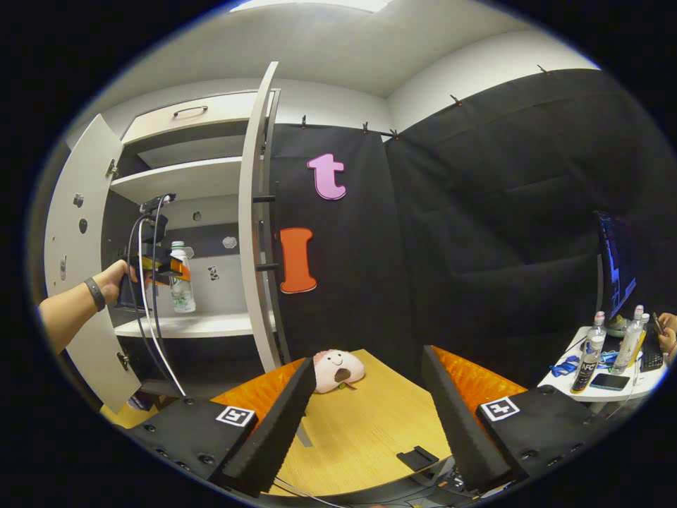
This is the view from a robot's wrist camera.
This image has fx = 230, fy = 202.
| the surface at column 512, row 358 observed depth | 650 millimeters. |
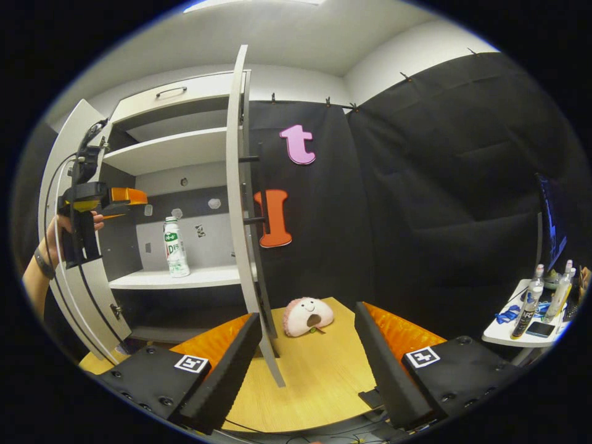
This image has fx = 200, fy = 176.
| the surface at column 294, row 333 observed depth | 761 millimeters. |
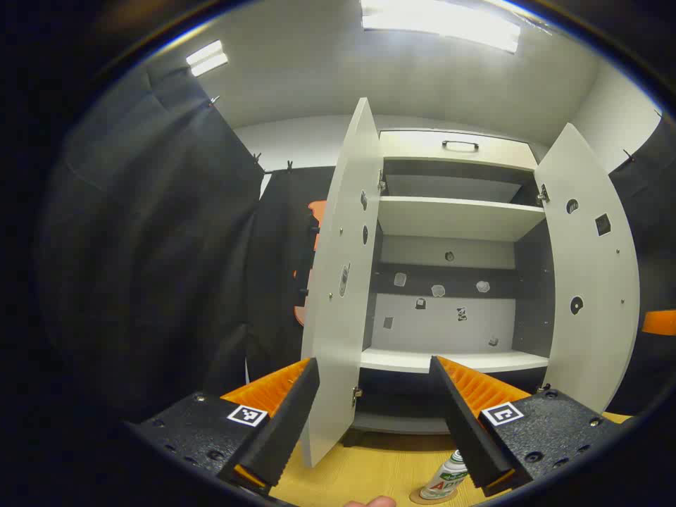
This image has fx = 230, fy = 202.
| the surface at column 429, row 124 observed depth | 1566 millimeters. |
